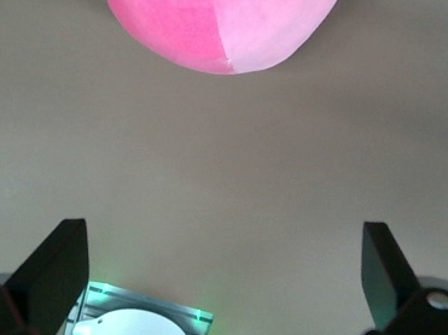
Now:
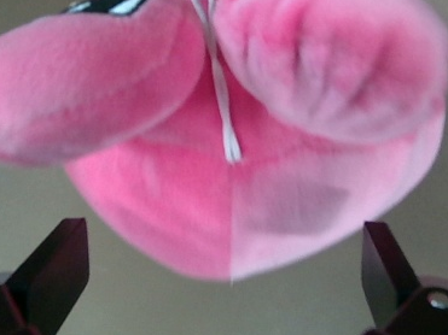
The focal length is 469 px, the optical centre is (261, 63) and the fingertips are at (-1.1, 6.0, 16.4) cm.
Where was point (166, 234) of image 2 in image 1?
[185, 24]
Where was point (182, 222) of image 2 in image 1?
[189, 11]
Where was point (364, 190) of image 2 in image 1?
out of view
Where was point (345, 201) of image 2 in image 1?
out of view
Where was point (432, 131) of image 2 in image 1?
out of view
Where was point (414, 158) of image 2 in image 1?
out of view
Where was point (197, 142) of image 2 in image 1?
out of view
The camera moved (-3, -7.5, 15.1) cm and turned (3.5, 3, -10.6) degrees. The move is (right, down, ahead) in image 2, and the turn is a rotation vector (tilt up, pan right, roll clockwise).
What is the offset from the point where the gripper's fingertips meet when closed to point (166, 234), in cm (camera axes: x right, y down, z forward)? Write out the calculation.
Match in image 1: (185, 24)
Lens distortion: small
Corrected for the turn = (185, 24) rotated by (-3.5, -3, 10.6) degrees = (166, 37)
Disparity in y = 37 - 234 = -197 px
Pixels from centre = 37 - 63 = -26 px
Depth = (focal length * move down - pixels from centre * move ahead) / disparity = (469 * (-7.5) - (-26) * 15.1) / (-197) = (-3517.5 - (-392.6)) / (-197) = -3124.9 / (-197) = 15.9 cm
Right of the camera = (x - centre x) * depth / focal length = (166 - 261) * 15.9 / 469 = -3.2 cm
Down from the camera = (y - centre y) * depth / focal length = (234 - 63) * 15.9 / 469 = 5.8 cm
From the fingertips = (right, down, depth) - fingertips = (-3.2, 5.8, 15.9) - (-1.1, 6.0, 16.4) = (-2.1, -0.2, -0.5) cm
Is that point where the fingertips would close? maybe
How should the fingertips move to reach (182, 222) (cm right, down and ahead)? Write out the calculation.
Match in image 1: (189, 11)
Lens distortion: small
Corrected for the turn = (189, 11) rotated by (-3.5, -3, 10.6) degrees = (172, 25)
Disparity in y = 25 - 222 = -197 px
Pixels from centre = 25 - 63 = -38 px
Depth = (focal length * move down - pixels from centre * move ahead) / disparity = (469 * (-7.5) - (-38) * 15.1) / (-197) = (-3517.5 - (-573.8)) / (-197) = -2943.7 / (-197) = 14.9 cm
Right of the camera = (x - centre x) * depth / focal length = (182 - 261) * 14.9 / 469 = -2.5 cm
Down from the camera = (y - centre y) * depth / focal length = (222 - 63) * 14.9 / 469 = 5.1 cm
From the fingertips = (right, down, depth) - fingertips = (-2.5, 5.1, 14.9) - (-1.1, 6.0, 16.4) = (-1.4, -0.9, -1.5) cm
Is that point where the fingertips would close? maybe
